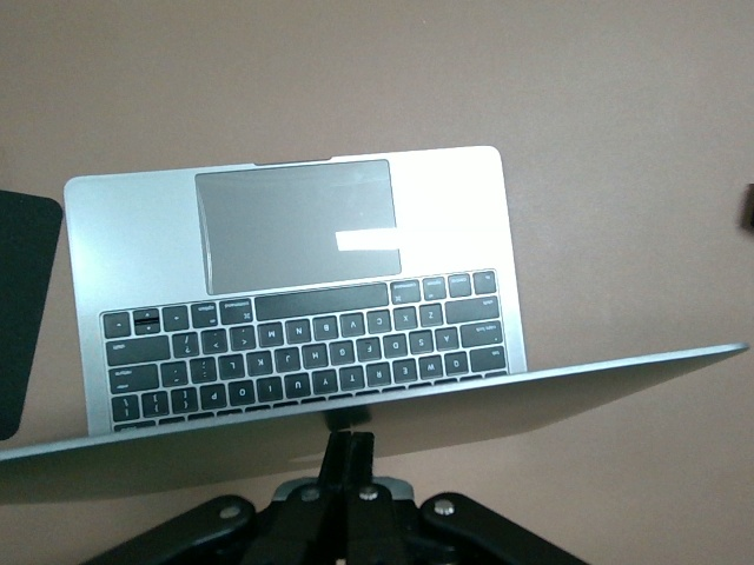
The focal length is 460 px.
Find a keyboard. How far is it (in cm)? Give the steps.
Pixel: (233, 356)
Edges: (108, 371), (500, 321)
Size in the image = sqrt((500 - 108)^2 + (371 - 321)^2) = 395 px
Physical size ≈ 27.1 cm
Distance from the camera = focal length * physical size / size in the image = 460 * 27.1 / 395 = 31.6 cm
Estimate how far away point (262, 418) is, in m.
0.13
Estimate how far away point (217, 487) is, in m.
0.31
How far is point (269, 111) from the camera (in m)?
0.33
